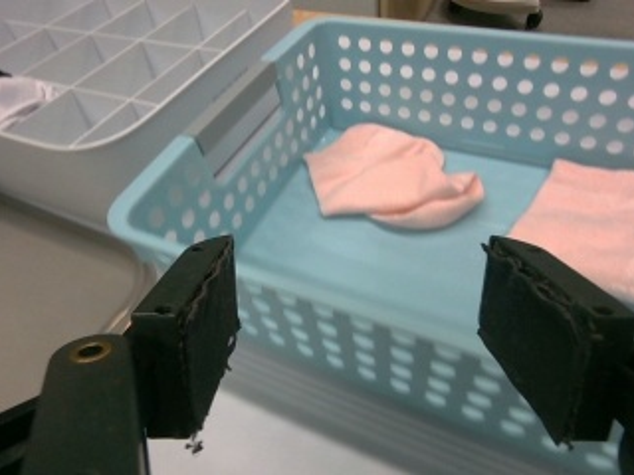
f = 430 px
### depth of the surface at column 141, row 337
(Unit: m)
Somewhere near 0.069 meters.

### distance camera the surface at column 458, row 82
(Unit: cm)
27.6 centimeters or so.

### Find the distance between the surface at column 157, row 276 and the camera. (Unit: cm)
About 26.1 centimeters from the camera.

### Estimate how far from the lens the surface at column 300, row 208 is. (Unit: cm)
Roughly 28.5 centimeters.

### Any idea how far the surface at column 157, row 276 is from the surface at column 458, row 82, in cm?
22.6 centimeters

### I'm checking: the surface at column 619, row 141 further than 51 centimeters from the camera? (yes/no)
no

